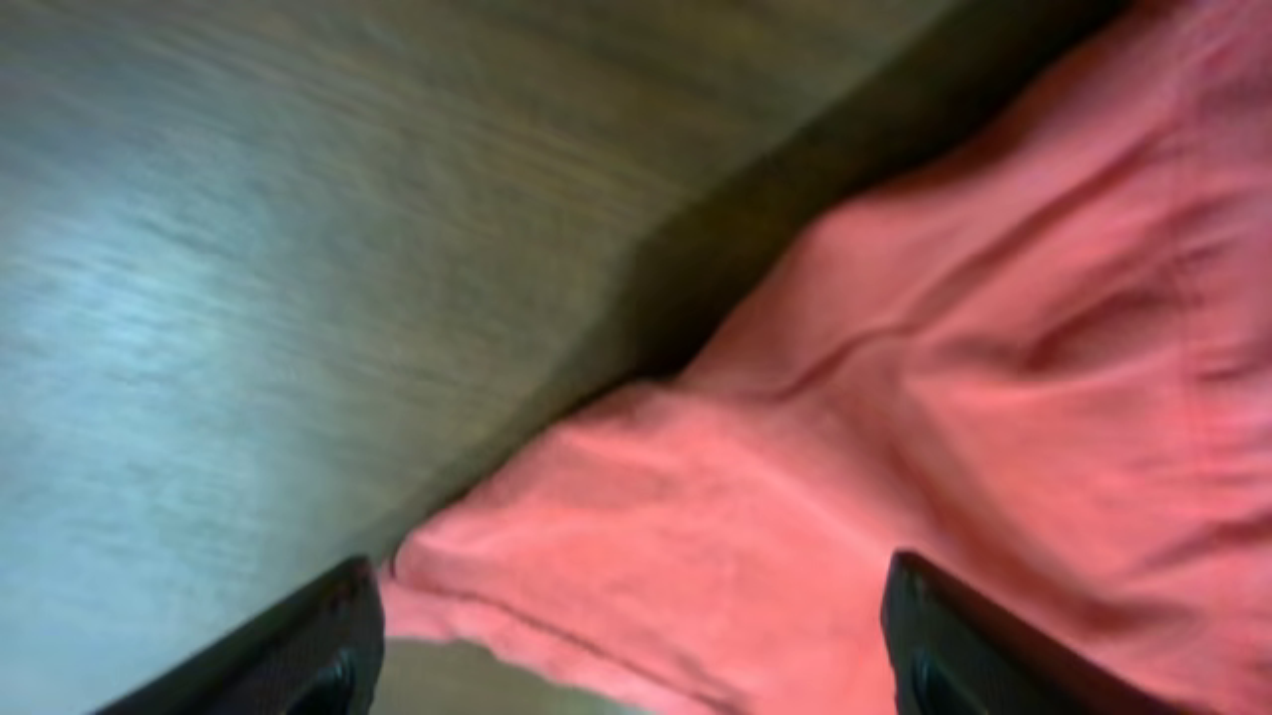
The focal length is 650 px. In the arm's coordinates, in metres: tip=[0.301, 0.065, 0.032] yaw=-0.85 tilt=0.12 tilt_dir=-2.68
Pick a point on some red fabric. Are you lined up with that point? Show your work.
Red fabric: pixel (974, 396)
Where the gripper would land: (639, 426)
Offset right in the image: about 0.065 m
Offset up in the image: about 0.008 m
Image right, in the arm's axes = (cos(yaw), sin(yaw)) = (cos(-0.85), sin(-0.85)) = (0.660, -0.751)
Image up, in the arm's axes = (-sin(yaw), cos(yaw)) = (0.751, 0.660)
Move = offset right * image right + offset up * image up = 0.065 * (0.660, -0.751) + 0.008 * (0.751, 0.660) = (0.049, -0.044) m
Target = tip + move = (0.301, 0.065) + (0.049, -0.044) = (0.350, 0.021) m
Distance to move = sqrt(0.049^2 + (-0.044)^2) = 0.066 m
Lined up (within 0.02 m)? 0.066 >= 0.02, so no
